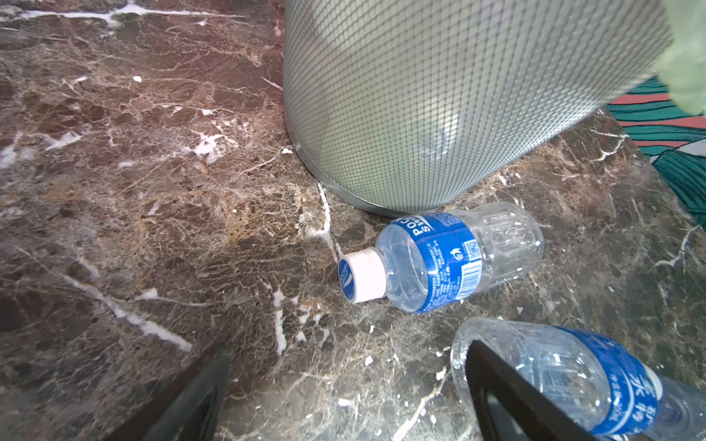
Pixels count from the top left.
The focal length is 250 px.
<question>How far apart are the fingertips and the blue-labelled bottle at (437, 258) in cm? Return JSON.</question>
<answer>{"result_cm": 8.7}</answer>
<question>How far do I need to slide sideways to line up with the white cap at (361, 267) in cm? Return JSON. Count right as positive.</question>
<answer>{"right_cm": 1.1}</answer>
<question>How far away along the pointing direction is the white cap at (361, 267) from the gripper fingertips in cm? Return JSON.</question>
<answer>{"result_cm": 6.2}</answer>
